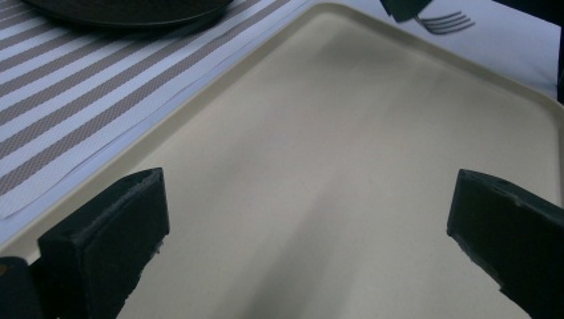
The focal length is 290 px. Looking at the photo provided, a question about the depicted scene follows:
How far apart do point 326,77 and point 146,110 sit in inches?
5.85

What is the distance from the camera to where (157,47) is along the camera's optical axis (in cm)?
24.4

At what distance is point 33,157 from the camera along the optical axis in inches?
6.69

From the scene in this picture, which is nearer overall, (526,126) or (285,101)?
(285,101)

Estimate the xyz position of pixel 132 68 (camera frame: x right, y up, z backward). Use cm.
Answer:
(-11.7, 7.2, -22.5)

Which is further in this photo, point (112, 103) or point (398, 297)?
point (112, 103)

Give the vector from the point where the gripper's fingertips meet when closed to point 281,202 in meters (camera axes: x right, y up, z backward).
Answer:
(-0.010, -0.019, -0.063)

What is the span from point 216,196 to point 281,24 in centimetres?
20.7

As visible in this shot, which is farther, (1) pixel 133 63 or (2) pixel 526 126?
(2) pixel 526 126

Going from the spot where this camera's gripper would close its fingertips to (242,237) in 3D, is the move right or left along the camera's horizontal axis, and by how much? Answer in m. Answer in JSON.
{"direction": "left", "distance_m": 0.031}

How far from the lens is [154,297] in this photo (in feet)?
0.453

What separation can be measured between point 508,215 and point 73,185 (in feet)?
0.648

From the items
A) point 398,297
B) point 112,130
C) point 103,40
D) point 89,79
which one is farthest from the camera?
point 103,40

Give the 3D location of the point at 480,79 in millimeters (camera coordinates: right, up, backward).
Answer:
(201, 82, -290)

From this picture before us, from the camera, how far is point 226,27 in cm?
27.8

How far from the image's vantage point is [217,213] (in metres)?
0.167

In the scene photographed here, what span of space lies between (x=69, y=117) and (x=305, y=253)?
0.176 metres

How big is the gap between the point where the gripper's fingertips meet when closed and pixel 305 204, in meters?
0.069

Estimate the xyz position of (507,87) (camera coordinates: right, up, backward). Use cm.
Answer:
(22.3, 7.2, -28.3)

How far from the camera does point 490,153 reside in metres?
0.234

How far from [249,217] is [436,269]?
11.4 cm

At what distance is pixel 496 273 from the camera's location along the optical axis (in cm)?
7.2

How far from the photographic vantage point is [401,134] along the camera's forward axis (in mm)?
228

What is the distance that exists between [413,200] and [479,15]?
1.101 feet

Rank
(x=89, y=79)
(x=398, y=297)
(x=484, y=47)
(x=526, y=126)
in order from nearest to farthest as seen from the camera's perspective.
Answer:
1. (x=398, y=297)
2. (x=89, y=79)
3. (x=526, y=126)
4. (x=484, y=47)

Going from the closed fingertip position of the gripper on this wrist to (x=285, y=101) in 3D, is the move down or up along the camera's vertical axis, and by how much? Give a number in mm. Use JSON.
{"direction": "up", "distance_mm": 53}

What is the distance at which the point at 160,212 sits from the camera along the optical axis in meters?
0.082
